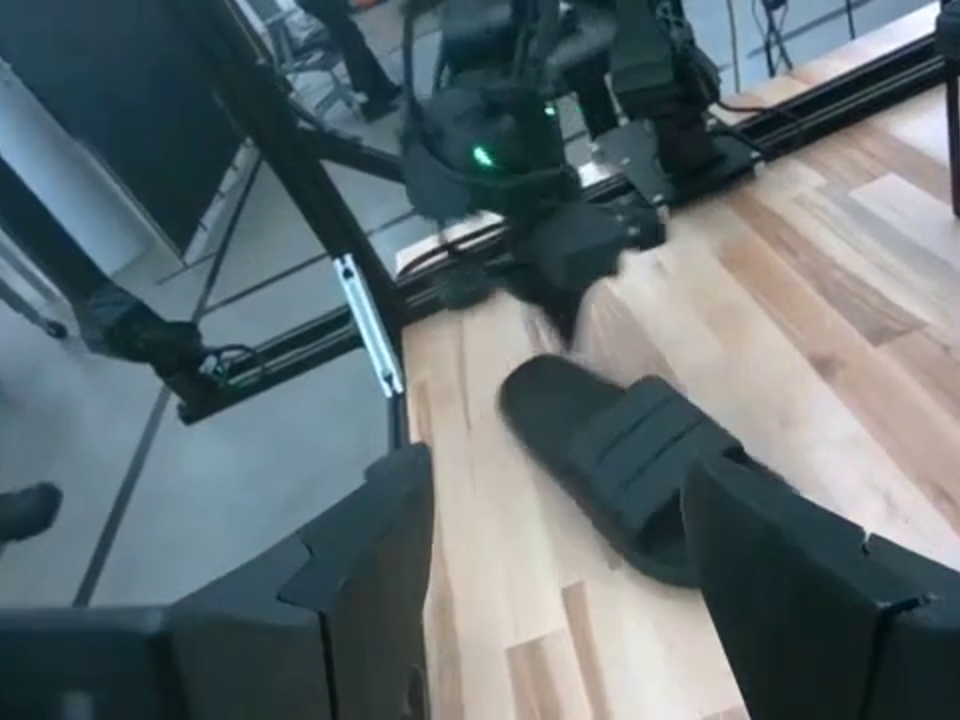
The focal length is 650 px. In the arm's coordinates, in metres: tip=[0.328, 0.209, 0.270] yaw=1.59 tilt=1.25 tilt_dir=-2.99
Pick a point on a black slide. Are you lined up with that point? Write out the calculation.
Black slide: pixel (613, 439)
Going straight down, the gripper lands: below the image
Error right in the image ≈ -0.026 m
Error up in the image ≈ 0.220 m
Image right, in the arm's axes = (cos(yaw), sin(yaw)) = (cos(1.59), sin(1.59)) = (-0.019, 1.000)
Image up, in the arm's axes = (-sin(yaw), cos(yaw)) = (-1.000, -0.019)
Move = error right * image right + error up * image up = -0.026 * (-0.019, 1.000) + 0.220 * (-1.000, -0.019) = (-0.220, -0.030) m
Goal = tip + move = (0.328, 0.209) + (-0.220, -0.030) = (0.108, 0.179) m
Distance to move = sqrt((-0.220)^2 + (-0.030)^2) = 0.222 m
Lined up (within 0.02 m)? 0.222 >= 0.02, so no
